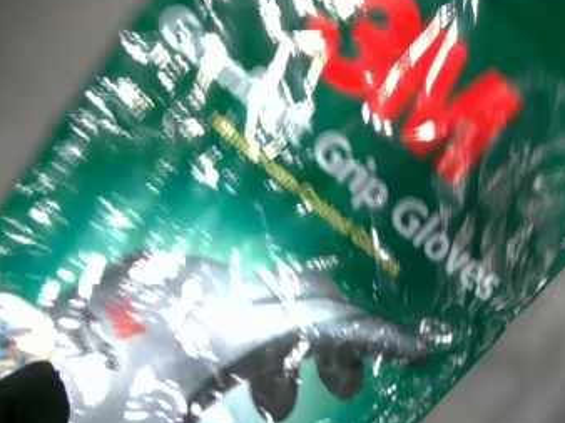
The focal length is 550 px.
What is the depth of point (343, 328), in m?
0.15
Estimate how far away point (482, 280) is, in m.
0.15
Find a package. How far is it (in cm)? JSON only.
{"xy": [410, 77], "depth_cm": 14.0}
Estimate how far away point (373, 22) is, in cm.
13.7
